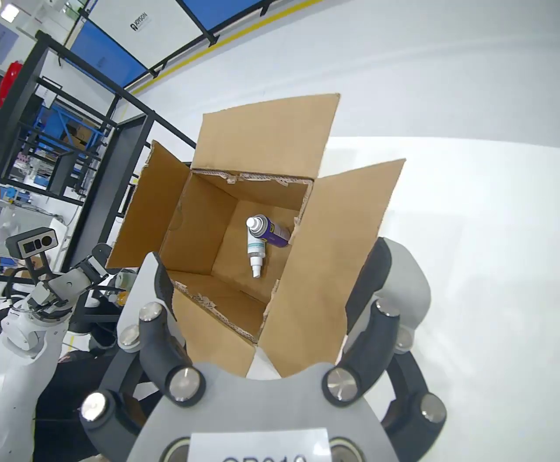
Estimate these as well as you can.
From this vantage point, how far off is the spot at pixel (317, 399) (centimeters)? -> approx. 5.4 centimeters
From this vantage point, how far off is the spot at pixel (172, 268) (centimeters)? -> approx. 45.7 centimeters
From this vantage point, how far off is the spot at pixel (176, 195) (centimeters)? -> approx. 44.2 centimeters
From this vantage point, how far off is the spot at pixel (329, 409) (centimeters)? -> approx. 5.2 centimeters
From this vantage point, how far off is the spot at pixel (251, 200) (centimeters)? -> approx. 51.7 centimeters
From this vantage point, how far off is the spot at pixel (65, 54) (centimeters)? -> approx. 48.1 centimeters
